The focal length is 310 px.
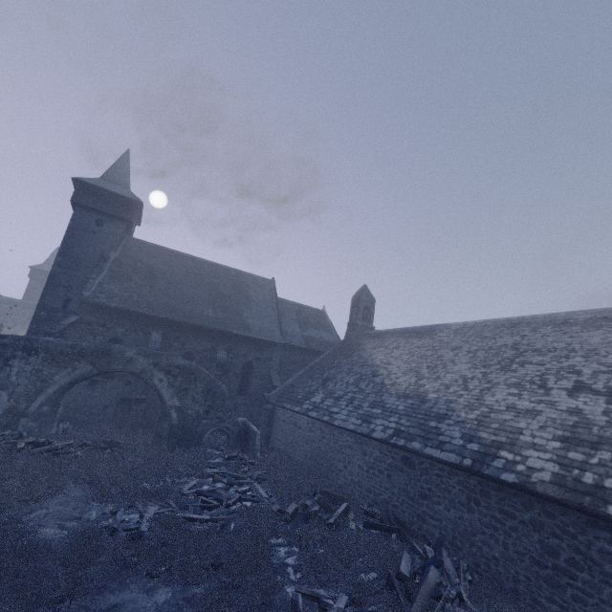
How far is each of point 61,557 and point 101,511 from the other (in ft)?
9.42

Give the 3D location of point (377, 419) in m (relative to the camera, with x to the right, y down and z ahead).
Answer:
(3.01, 4.79, 12.94)

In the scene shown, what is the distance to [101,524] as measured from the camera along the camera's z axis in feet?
25.9

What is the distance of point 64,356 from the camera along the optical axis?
1428 cm

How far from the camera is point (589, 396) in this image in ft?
29.0

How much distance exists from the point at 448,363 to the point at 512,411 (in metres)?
4.48

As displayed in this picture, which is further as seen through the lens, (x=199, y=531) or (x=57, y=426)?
(x=57, y=426)

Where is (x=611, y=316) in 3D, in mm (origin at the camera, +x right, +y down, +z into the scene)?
(11693, 384, 11711)

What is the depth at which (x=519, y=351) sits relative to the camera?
40.9ft

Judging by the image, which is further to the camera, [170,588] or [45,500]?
[45,500]

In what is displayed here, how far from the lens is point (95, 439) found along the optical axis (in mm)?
13844

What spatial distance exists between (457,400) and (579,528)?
5075 mm

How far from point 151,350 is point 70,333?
18.3 feet

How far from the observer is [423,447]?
401 inches

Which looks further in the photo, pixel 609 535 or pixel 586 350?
pixel 586 350

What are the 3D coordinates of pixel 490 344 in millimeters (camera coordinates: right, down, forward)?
(8417, 1771, 13992)

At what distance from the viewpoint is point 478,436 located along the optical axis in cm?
946

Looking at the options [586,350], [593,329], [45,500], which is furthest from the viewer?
[593,329]

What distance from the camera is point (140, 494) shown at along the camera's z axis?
32.8 feet

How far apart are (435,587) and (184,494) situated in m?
7.80

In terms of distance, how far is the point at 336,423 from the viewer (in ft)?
46.7

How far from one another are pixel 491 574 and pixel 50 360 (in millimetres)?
18096

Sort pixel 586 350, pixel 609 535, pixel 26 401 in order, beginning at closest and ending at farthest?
pixel 609 535, pixel 586 350, pixel 26 401
